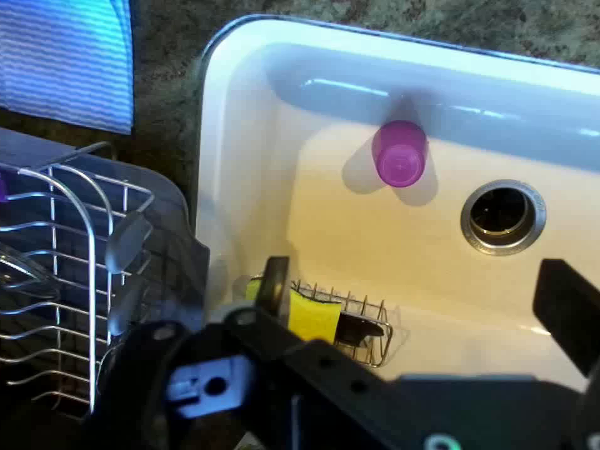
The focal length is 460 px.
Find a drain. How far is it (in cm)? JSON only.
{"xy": [503, 216], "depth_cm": 65.4}
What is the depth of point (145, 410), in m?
0.084
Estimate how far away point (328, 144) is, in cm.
63.0
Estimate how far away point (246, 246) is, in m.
0.623
